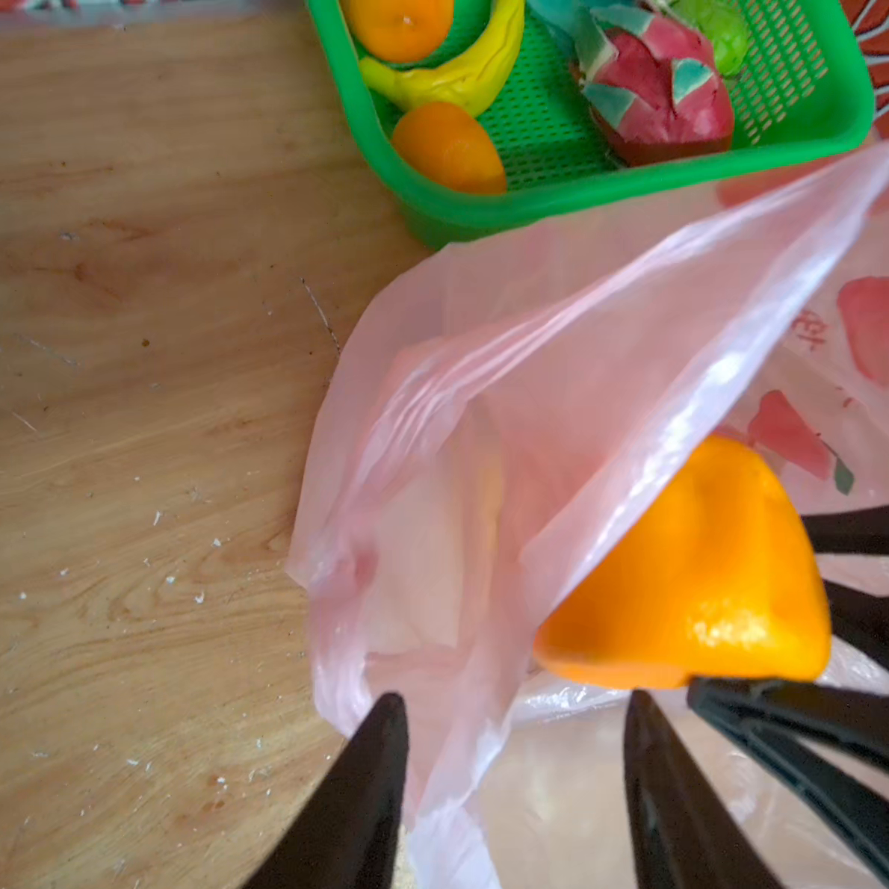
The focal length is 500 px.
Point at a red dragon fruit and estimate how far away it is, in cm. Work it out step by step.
Location: (662, 110)
Opposite edges: (582, 92), (715, 69)
Size in the image = sqrt((715 - 582)^2 + (92 - 69)^2) = 135 px
Actual size ≈ 8.8 cm
Depth = focal length * actual size / size in the image = 500 * 8.8 / 135 = 32.6 cm
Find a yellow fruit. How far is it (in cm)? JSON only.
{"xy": [702, 599], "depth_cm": 10.5}
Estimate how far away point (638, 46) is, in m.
0.337
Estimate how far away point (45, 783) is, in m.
0.239
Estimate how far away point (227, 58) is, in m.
0.339
